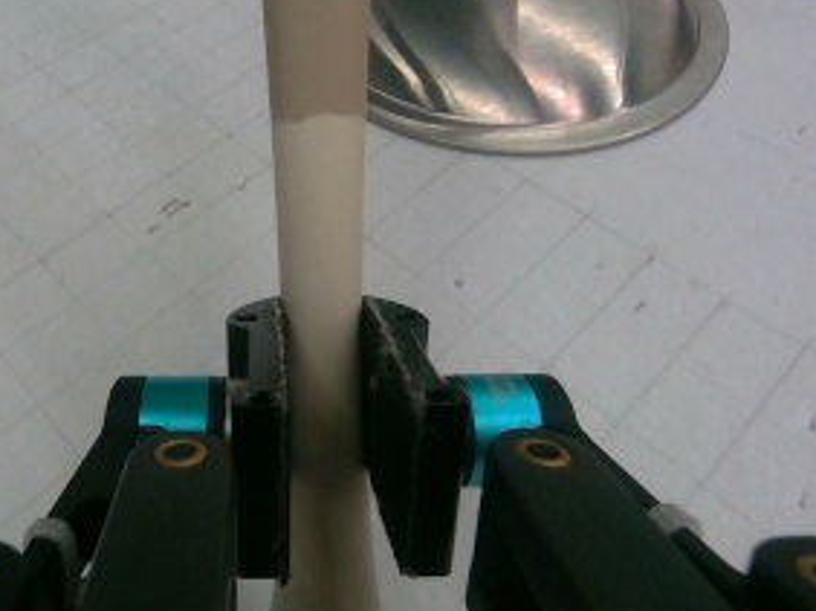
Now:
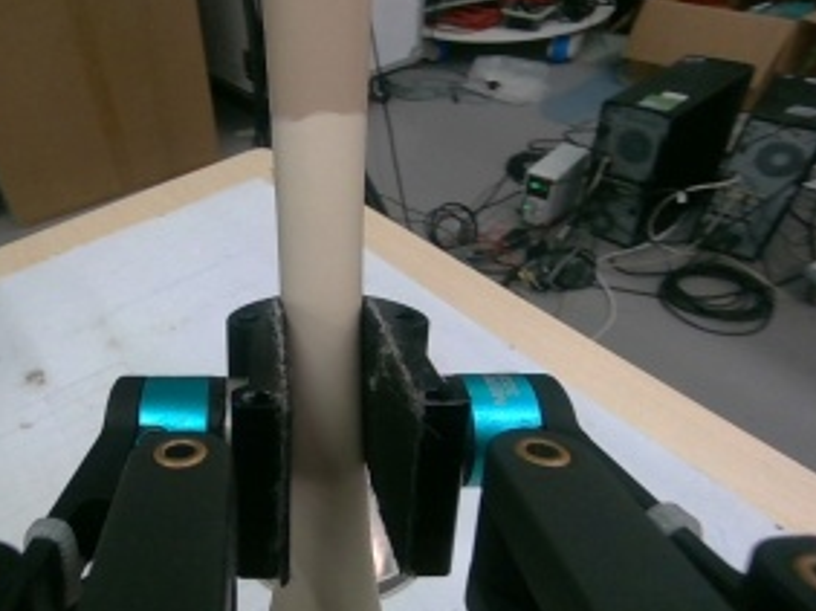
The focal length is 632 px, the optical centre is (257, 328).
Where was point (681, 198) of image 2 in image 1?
out of view
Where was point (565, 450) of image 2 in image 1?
on the gripper
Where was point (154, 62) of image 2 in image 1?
out of view
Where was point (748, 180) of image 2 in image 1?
out of view
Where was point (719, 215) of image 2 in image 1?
out of view
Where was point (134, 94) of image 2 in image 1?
out of view
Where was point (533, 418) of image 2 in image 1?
on the gripper
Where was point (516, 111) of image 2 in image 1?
out of view
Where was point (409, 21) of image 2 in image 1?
out of view
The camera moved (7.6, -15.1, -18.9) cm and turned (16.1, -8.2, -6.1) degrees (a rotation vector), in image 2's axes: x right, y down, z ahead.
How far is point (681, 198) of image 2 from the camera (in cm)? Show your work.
Same point in image 1: out of view, so can't triangulate
Depth by eye: about 145.4 cm
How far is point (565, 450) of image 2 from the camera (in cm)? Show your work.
Same point in image 1: it moves with the camera, so can't triangulate
Depth by eye: about 6.7 cm
